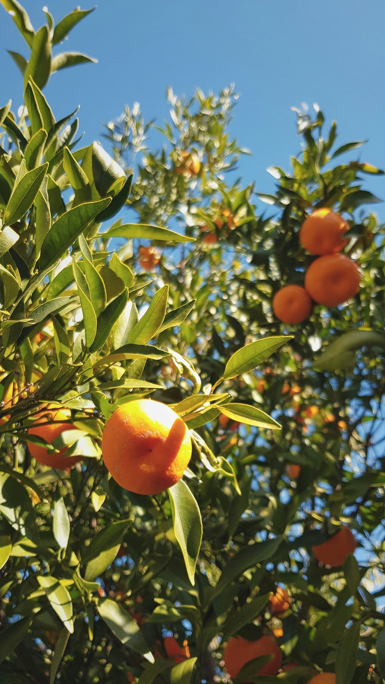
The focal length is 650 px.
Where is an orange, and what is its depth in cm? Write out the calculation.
Pixel: (146, 446)
Endpoints: (134, 399), (157, 493)
Span in the image = sqrt((157 - 134)^2 + (493 - 399)^2) = 97 px
True span ≈ 6.8 cm
Depth = focal length * true span / span in the image = 650 * 6.8 / 97 = 45.6 cm
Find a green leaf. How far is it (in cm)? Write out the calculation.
Pixel: (187, 524)
Endpoints: (180, 479), (194, 583)
Span in the image = sqrt((194 - 180)^2 + (583 - 479)^2) = 105 px
True span ≈ 7.8 cm
Depth = focal length * true span / span in the image = 650 * 7.8 / 105 = 48.3 cm
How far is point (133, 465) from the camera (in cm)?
45.6
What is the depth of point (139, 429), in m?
0.45
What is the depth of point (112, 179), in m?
0.52
